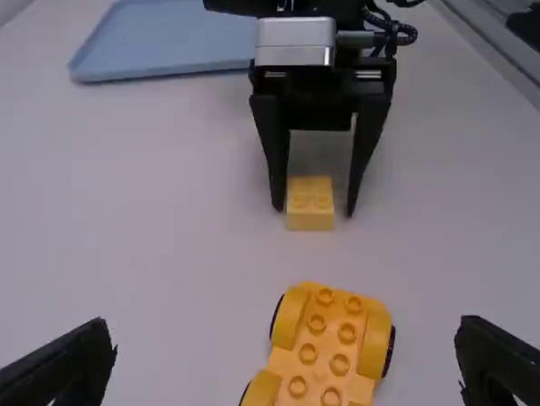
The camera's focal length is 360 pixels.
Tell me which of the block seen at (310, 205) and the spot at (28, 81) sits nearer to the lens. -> the block seen at (310, 205)
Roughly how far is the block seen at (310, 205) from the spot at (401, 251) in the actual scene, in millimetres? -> 69 mm
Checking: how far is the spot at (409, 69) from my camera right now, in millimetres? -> 406 mm
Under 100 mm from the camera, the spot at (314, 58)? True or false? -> false
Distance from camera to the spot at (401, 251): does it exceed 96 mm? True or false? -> true
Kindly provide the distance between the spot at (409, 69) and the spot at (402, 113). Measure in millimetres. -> 95 mm
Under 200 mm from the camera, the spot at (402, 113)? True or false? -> false
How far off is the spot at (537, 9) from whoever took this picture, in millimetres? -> 379 mm
